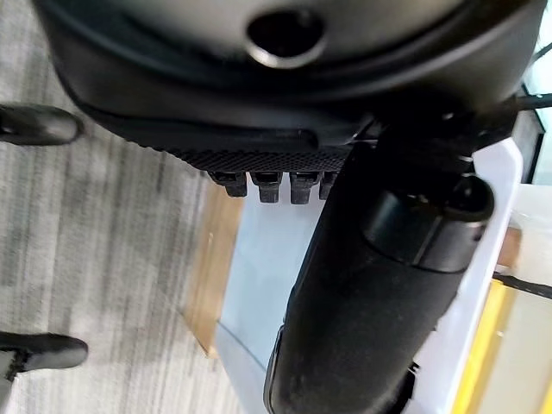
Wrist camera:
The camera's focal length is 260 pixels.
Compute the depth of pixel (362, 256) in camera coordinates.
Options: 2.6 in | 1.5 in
2.6 in
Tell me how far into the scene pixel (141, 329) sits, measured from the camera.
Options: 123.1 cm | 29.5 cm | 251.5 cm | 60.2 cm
60.2 cm
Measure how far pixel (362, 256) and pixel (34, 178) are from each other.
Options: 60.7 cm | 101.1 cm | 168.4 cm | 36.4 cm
60.7 cm
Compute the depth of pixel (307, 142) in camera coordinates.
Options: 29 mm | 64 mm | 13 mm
64 mm
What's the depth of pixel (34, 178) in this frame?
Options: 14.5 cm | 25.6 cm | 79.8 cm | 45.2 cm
45.2 cm
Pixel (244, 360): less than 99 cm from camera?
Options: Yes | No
Yes
